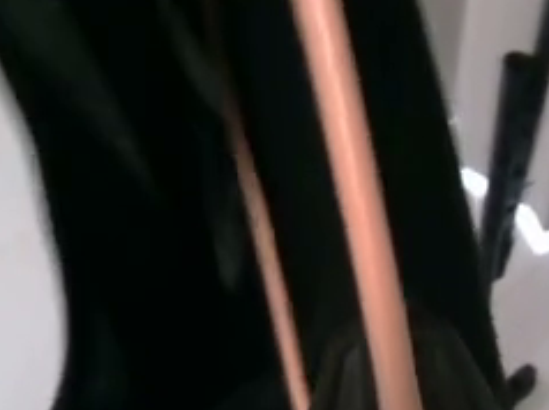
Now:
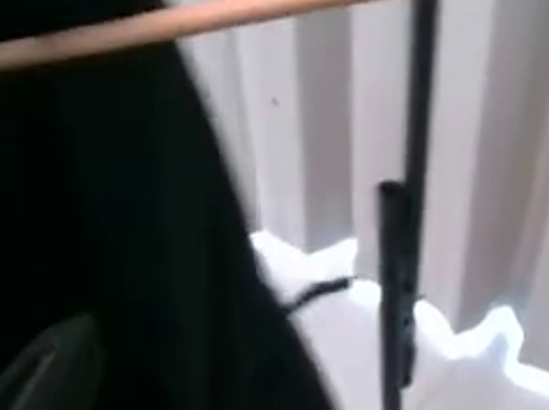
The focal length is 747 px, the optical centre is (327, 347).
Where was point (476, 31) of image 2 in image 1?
out of view
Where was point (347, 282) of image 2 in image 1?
hidden
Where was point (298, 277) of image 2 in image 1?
hidden
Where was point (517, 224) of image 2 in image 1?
out of view
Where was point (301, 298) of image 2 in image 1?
hidden
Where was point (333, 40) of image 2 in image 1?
out of view
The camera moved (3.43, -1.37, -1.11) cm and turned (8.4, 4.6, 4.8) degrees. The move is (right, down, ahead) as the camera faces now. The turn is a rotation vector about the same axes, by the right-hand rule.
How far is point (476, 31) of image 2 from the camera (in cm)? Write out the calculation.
Same point in image 1: out of view, so can't triangulate
Estimated depth ≈ 109.2 cm
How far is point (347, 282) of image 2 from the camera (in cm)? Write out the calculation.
Same point in image 1: hidden, so can't triangulate
Estimated depth ≈ 162.3 cm
